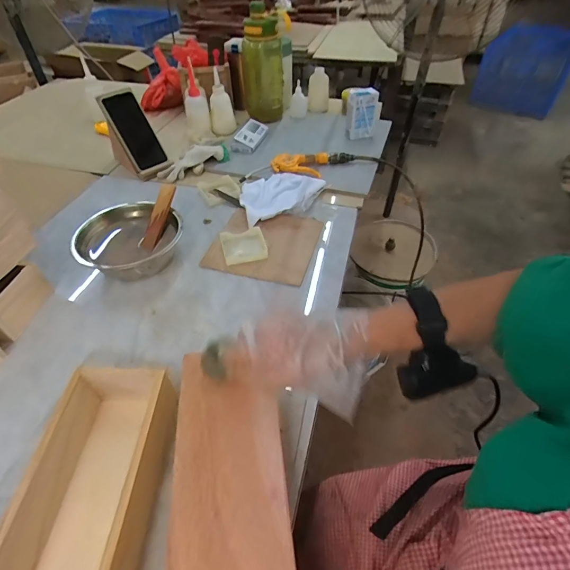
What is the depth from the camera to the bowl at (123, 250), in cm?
60.7
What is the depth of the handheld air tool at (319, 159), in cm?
81.7
